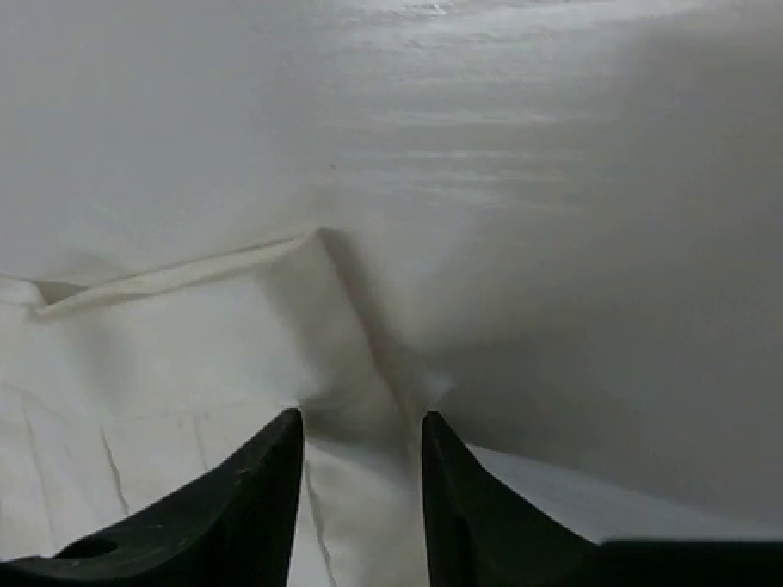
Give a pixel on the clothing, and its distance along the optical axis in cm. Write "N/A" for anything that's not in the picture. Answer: (80, 377), 20.6 centimetres
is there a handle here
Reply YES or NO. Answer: NO
